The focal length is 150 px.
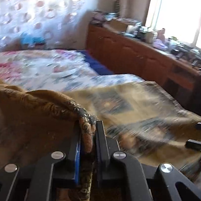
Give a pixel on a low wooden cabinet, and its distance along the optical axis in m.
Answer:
[140,55], 1.573 m

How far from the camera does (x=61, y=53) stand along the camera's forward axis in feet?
4.565

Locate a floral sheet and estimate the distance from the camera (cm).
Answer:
(46,65), 114.2 cm

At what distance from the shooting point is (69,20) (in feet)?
6.328

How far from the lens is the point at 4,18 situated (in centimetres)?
142.4

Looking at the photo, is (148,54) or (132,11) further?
(132,11)

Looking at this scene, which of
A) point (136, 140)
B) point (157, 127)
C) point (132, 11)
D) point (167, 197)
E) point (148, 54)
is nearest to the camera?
point (167, 197)

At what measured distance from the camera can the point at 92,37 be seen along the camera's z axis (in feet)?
7.194

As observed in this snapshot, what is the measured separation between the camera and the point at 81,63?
1314 millimetres

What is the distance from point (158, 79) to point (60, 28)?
1485 mm

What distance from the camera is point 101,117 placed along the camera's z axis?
0.333m

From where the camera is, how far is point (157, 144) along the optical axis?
293 millimetres

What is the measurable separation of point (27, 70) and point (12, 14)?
112.3cm

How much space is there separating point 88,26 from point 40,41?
2.750 ft

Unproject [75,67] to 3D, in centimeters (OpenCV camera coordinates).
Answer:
(-20.6, -26.9, 121.8)

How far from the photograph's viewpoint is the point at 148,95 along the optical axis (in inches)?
18.32

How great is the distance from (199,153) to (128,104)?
0.222 metres

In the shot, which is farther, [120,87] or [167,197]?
[120,87]

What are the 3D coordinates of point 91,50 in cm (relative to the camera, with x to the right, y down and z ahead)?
(-13.8, -77.7, 228.6)
